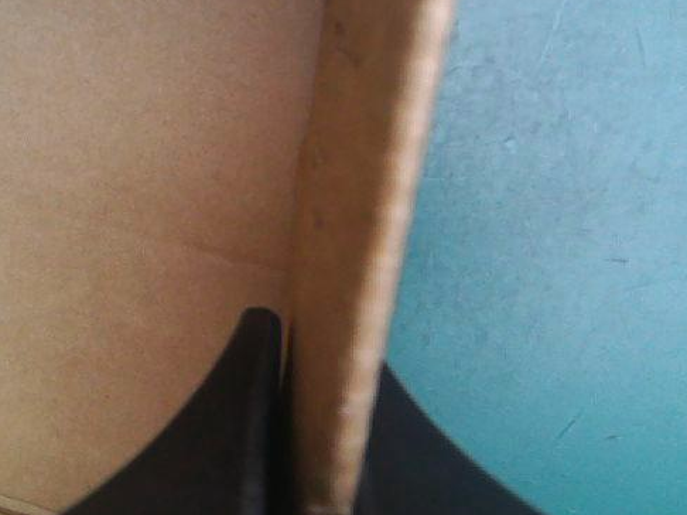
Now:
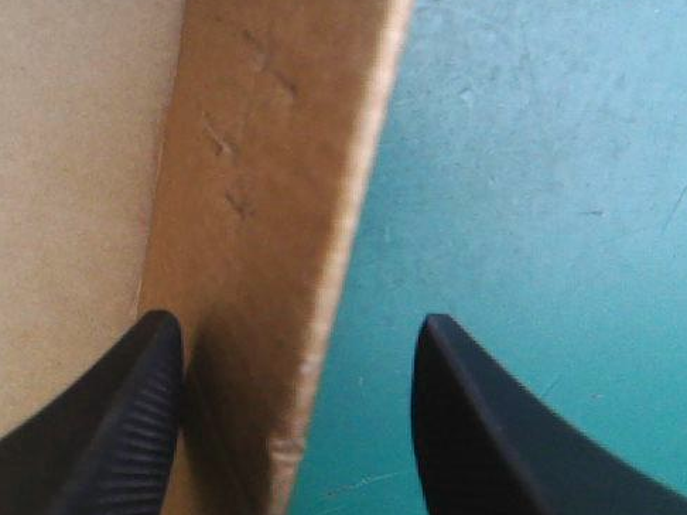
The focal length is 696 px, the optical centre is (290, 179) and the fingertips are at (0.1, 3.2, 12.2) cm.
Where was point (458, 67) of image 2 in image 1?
[504, 118]
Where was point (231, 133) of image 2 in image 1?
[322, 141]
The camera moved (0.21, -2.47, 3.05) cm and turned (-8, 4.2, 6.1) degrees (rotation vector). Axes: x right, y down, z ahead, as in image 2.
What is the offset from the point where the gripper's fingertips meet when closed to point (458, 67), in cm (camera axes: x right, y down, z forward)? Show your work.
In image 1: (504, 118)
Lens distortion: small
With the camera's turn undone = (504, 118) rotated by (8, -4.2, -6.1) degrees = (441, 0)
Parallax in y = 0 - 67 = -67 px
Pixels from centre = 0 - 179 = -179 px
Depth = (focal length * move down - pixels from centre * move ahead) / parallax = (696 * (-2.47) - (-179) * 3.05) / (-67) = (-1719.12 - (-545.95)) / (-67) = -1173.17 / (-67) = 17.5 cm
Right of the camera = (x - centre x) * depth / focal length = (458 - 290) * 17.5 / 696 = 4.2 cm
Down from the camera = (y - centre y) * depth / focal length = (67 - 179) * 17.5 / 696 = -2.8 cm
From the fingertips = (right, down, depth) - fingertips = (4.2, -2.8, 17.5) - (0.1, 3.2, 12.2) = (4.1, -6.0, 5.3) cm
Between the fingers? no
